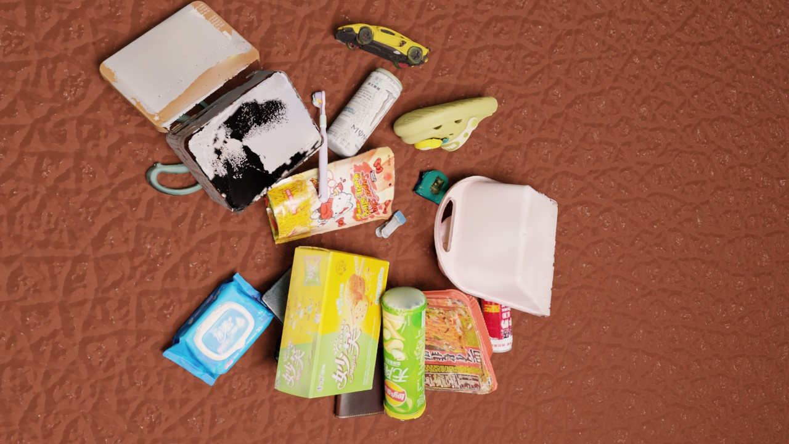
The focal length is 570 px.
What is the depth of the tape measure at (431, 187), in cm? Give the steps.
Endpoints: (419, 176), (447, 189)
Physical size ≈ 5.4 cm
Size in pixels = √((447 - 419)² + (189 - 176)²) = 31 px
Distance from the camera = focal length · physical size / size in pixels = 570 · 5.4 / 31 = 99.3 cm
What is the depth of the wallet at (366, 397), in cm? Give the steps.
Endpoints: (380, 343), (380, 413)
Physical size ≈ 11.8 cm
Size in pixels = 413 - 343 = 70 px
Distance from the camera = focal length · physical size / size in pixels = 570 · 11.8 / 70 = 96.1 cm
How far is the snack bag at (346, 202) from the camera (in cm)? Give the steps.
Endpoints: (266, 209), (395, 180)
Physical size ≈ 20.6 cm
Size in pixels = √((395 - 266)² + (209 - 180)²) = 132 px
Distance from the camera = focal length · physical size / size in pixels = 570 · 20.6 / 132 = 89.0 cm
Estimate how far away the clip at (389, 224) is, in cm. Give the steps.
Endpoints: (377, 237), (403, 214)
Physical size ≈ 5.8 cm
Size in pixels = √((403 - 377)² + (237 - 214)²) = 35 px
Distance from the camera = focal length · physical size / size in pixels = 570 · 5.8 / 35 = 94.5 cm
